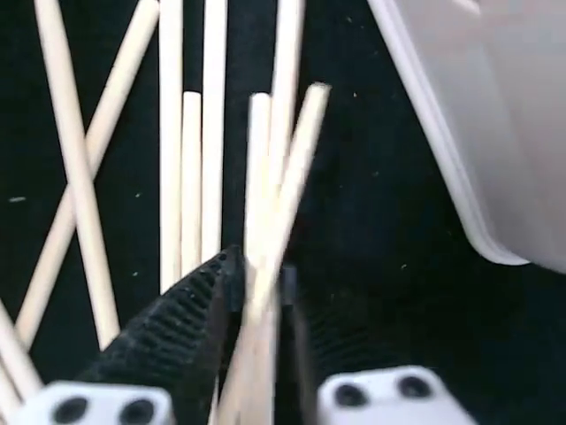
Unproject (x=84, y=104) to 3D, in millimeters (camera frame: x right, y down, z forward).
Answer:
(-56, -29, 108)

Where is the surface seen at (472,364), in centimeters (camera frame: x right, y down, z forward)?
(5.9, 4.9, 13.1)

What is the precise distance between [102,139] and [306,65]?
60 mm

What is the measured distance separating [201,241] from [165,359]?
0.130 feet

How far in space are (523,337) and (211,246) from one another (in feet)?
0.344

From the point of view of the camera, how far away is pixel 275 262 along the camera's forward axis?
0.117 m

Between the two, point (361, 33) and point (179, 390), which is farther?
point (361, 33)

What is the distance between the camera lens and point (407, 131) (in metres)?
0.117

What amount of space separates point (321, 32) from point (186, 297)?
0.266 feet

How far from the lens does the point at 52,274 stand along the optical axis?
11.3 cm

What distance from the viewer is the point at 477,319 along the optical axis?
12.8 cm

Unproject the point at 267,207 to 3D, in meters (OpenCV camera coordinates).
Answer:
(-0.007, -0.002, 0.119)

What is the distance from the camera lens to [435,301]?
12.6 centimetres

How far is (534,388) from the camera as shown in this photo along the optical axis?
5.29 inches

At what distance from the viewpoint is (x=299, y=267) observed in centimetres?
11.9

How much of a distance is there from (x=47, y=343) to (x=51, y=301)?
0.013m

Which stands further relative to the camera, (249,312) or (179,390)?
(249,312)

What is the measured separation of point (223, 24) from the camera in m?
0.109

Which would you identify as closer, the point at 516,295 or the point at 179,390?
the point at 179,390

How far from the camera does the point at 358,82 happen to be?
11.4 centimetres

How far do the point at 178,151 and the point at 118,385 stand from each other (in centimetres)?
6.2
